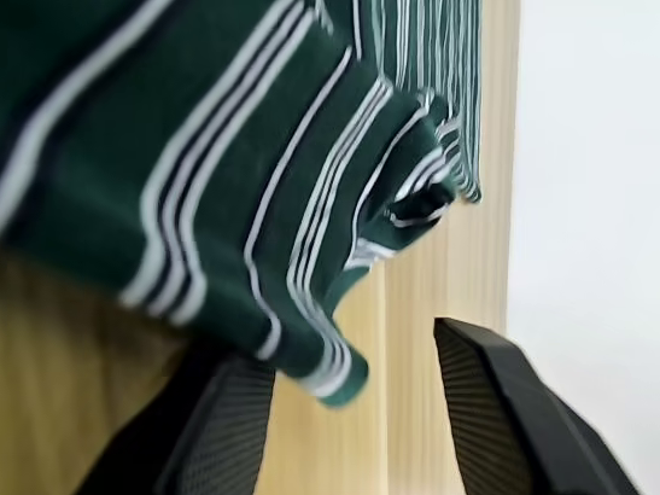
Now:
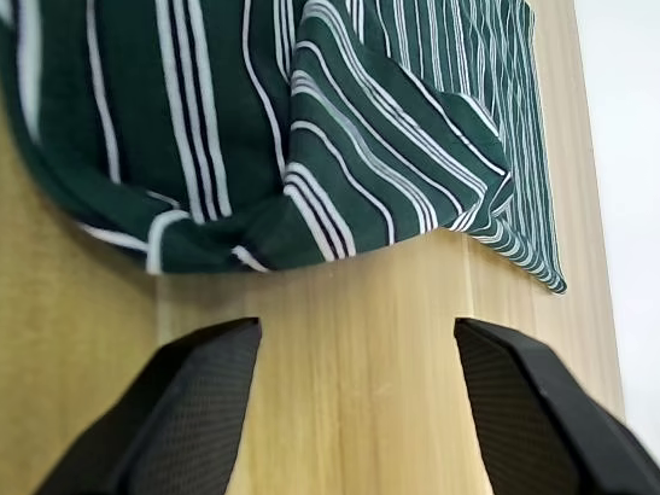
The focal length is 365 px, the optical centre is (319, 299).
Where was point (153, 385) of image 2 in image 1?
on the gripper
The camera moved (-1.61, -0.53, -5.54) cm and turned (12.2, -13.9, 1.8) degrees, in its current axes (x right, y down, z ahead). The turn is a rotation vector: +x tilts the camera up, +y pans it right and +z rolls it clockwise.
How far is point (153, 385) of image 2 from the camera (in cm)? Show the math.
Same point in image 1: it moves with the camera, so can't triangulate
Depth ~ 6.3 cm
